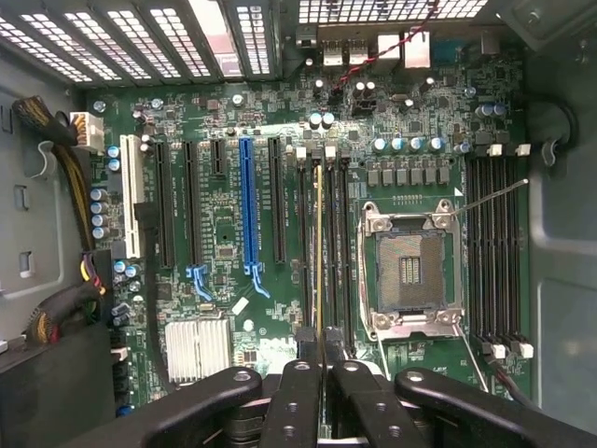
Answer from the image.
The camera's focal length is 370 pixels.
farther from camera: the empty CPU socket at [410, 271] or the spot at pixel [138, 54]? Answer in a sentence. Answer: Ranking the empty CPU socket at [410, 271] and the spot at pixel [138, 54] by depth, the farther comes out as the empty CPU socket at [410, 271].
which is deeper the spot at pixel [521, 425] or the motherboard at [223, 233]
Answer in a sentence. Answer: Of the pair the spot at pixel [521, 425] and the motherboard at [223, 233], the one farther out is the motherboard at [223, 233].
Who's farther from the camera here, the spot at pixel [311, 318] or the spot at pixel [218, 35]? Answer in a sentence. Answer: Seen from the camera, of the spot at pixel [311, 318] and the spot at pixel [218, 35] the further one is the spot at pixel [311, 318].
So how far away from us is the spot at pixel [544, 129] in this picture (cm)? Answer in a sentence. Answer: Measured from the camera, the spot at pixel [544, 129] is 25.4 centimeters away.
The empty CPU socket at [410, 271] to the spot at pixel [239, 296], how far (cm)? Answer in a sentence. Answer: distance from the empty CPU socket at [410, 271] to the spot at pixel [239, 296] is roughly 12.8 centimeters
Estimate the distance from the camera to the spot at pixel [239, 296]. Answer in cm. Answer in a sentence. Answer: The distance between the lens and the spot at pixel [239, 296] is 27.1 centimeters.
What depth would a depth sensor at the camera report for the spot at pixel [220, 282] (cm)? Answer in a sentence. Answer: The spot at pixel [220, 282] sits 26.9 centimeters from the camera.
